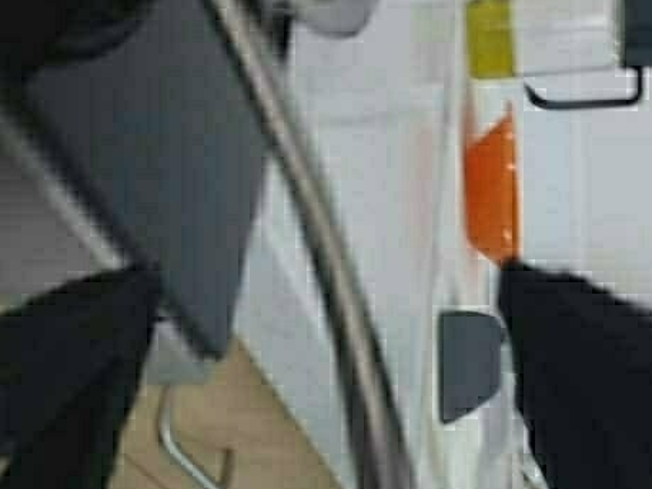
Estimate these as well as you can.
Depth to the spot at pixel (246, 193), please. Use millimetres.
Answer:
317 millimetres
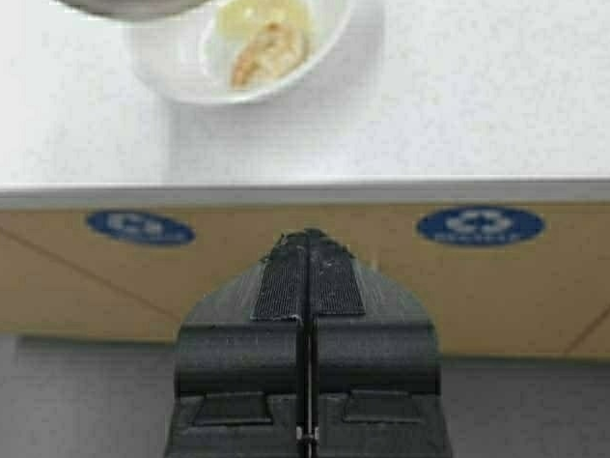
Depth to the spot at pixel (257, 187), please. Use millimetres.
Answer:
397 millimetres
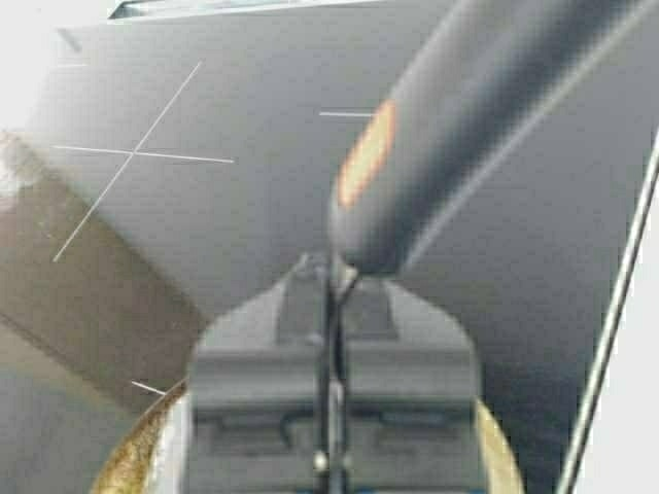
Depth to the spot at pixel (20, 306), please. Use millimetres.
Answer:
523 millimetres
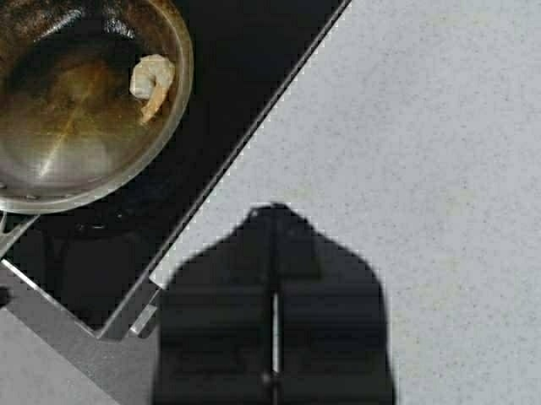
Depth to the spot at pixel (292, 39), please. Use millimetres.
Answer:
440 millimetres
